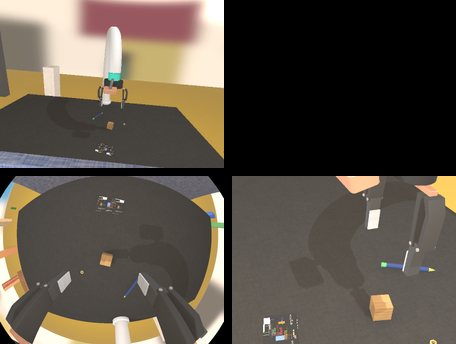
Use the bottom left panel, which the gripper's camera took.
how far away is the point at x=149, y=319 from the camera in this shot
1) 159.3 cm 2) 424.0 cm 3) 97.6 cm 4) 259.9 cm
1

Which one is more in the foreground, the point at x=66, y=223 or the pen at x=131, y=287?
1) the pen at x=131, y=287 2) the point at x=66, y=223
2

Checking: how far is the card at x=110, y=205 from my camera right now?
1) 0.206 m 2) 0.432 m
1

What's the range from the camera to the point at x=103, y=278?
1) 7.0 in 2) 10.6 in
2

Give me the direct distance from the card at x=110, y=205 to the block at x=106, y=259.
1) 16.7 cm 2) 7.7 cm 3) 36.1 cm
1

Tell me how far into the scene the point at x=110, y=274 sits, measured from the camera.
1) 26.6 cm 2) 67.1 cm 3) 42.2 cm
1

